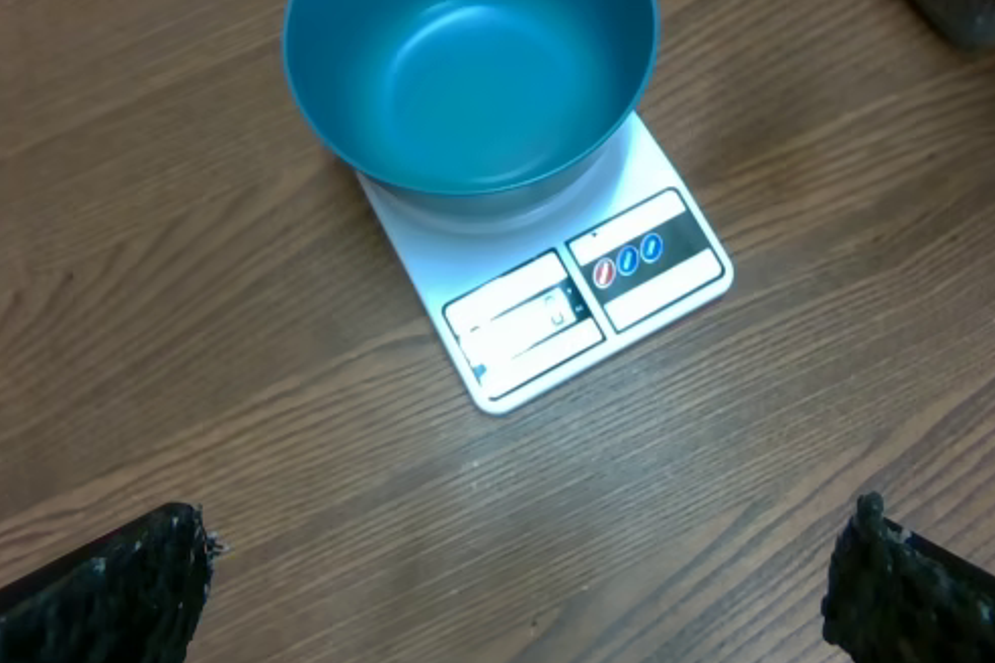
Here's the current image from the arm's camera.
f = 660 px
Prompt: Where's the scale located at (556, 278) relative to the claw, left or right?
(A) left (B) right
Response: (B)

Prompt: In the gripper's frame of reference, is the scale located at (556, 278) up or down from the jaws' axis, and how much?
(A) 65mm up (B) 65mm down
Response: (B)

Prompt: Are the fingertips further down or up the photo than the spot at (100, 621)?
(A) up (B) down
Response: (A)

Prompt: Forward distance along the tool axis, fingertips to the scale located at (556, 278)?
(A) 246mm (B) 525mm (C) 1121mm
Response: (A)

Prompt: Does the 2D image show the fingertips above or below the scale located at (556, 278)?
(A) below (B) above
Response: (A)

